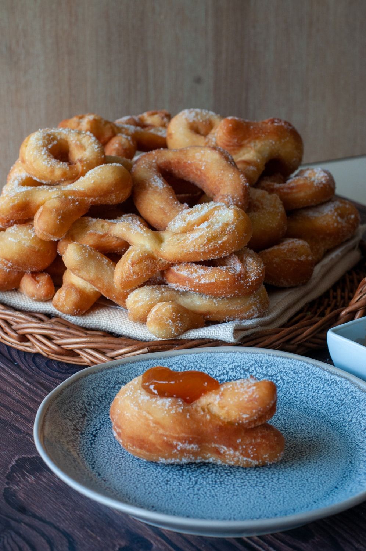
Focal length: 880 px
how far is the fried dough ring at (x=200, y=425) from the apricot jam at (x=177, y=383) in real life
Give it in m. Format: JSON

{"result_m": 0.031}

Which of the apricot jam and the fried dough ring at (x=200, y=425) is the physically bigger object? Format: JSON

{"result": "fried dough ring"}

